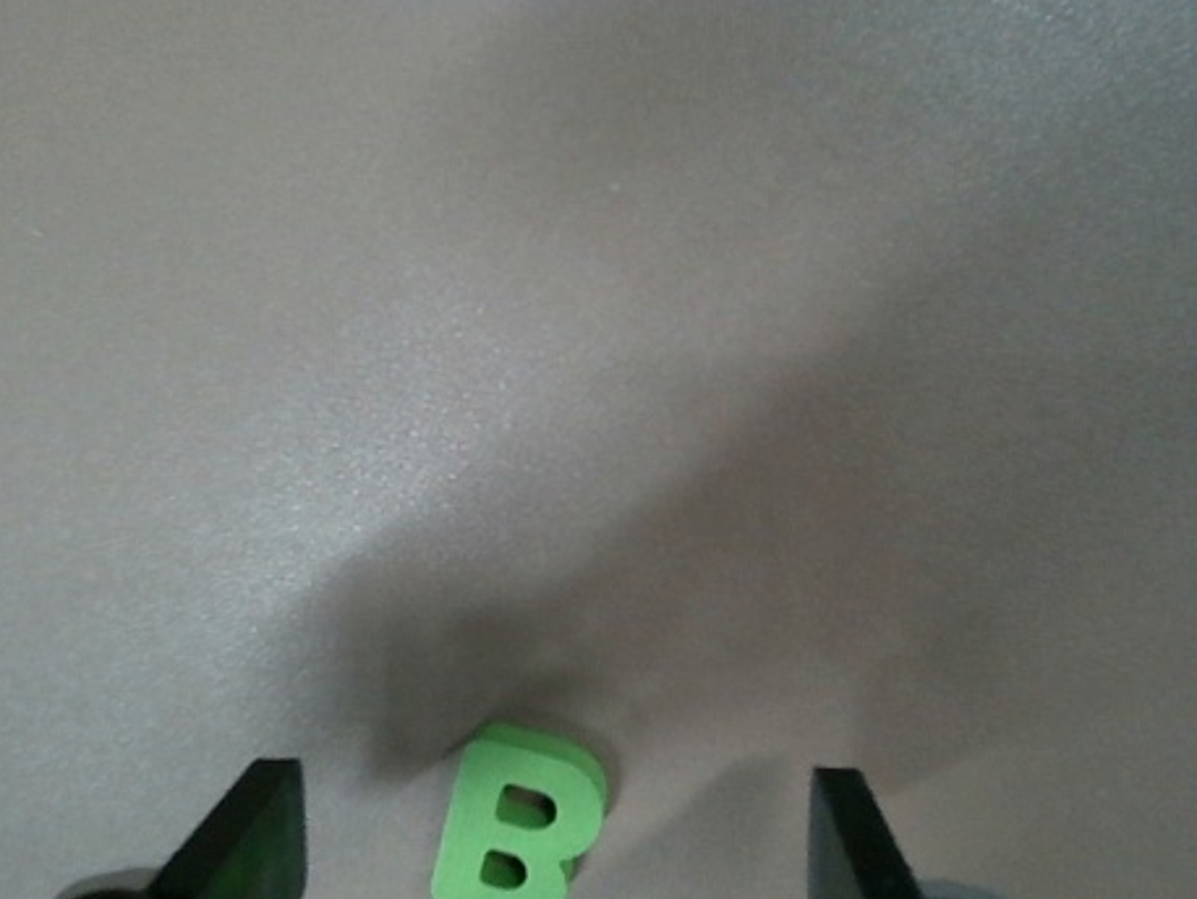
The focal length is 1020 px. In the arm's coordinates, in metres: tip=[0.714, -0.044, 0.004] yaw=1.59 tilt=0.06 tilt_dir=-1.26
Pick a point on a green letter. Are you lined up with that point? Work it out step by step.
Green letter: pixel (518, 824)
Where the gripper would land: (556, 826)
Gap right in the picture ≈ -0.006 m
Gap up in the picture ≈ -0.001 m
Picture right, in the arm's axes = (cos(yaw), sin(yaw)) = (cos(1.59), sin(1.59)) = (-0.019, 1.000)
Picture up, in the arm's axes = (-sin(yaw), cos(yaw)) = (-1.000, -0.019)
Move = gap right × picture right + gap up × picture up = -0.006 × (-0.019, 1.000) + (-0.001) × (-1.000, -0.019) = (0.001, -0.006) m
Goal = tip + move = (0.714, -0.044) + (0.001, -0.006) = (0.715, -0.050) m
Distance to move = √(0.001² + (-0.006)²) = 0.006 m
Lined up (within 0.02 m)? 0.006 < 0.02, so yes
